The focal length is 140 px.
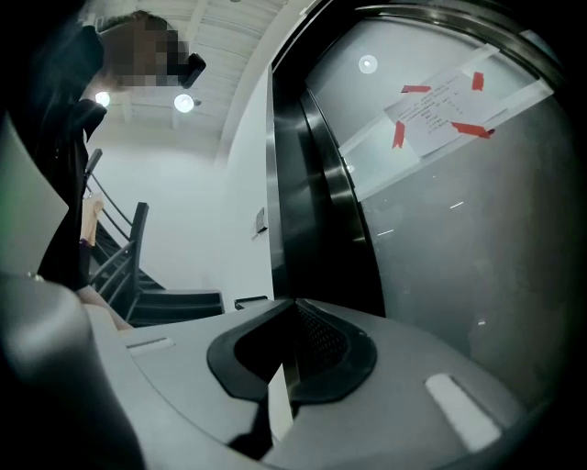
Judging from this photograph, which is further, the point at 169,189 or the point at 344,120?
the point at 169,189

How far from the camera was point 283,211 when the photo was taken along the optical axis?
356 mm

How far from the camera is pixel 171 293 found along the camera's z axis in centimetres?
146.4

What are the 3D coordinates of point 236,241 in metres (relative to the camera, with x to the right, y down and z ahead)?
(-0.442, 0.086, 1.001)

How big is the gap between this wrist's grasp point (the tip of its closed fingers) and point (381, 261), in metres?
0.337

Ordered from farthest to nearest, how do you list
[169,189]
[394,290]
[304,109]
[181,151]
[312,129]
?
[181,151]
[169,189]
[304,109]
[312,129]
[394,290]

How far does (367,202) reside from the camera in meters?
0.385

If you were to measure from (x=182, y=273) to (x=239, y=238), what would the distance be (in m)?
2.808

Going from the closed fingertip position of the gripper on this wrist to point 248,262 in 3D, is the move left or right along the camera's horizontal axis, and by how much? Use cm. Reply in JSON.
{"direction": "left", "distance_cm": 24.7}

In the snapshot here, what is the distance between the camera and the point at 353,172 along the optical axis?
0.426 meters

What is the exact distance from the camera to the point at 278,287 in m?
0.321

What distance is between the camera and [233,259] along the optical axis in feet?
3.464

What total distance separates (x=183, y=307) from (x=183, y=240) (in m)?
1.838

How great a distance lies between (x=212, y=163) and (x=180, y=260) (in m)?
2.874

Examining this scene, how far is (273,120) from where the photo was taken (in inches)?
19.04

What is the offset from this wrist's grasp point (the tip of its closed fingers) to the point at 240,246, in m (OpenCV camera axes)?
(-0.349, 0.052, 0.774)

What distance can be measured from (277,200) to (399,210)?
323 millimetres

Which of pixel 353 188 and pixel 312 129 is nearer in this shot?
pixel 353 188

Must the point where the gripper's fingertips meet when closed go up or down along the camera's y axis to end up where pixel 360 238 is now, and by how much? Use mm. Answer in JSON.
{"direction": "up", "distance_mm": 31}

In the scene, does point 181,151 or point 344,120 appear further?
point 181,151

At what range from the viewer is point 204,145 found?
11.796ft

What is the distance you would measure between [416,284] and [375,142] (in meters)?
0.417

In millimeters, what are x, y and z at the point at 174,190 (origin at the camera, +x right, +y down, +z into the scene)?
(-3109, -1041, 2861)

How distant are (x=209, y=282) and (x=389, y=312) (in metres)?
3.428

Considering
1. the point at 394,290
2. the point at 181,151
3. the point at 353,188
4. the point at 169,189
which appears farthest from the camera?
the point at 181,151

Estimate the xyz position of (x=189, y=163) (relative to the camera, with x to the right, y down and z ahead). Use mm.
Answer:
(-3063, -1945, 3237)

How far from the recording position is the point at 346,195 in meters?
0.433
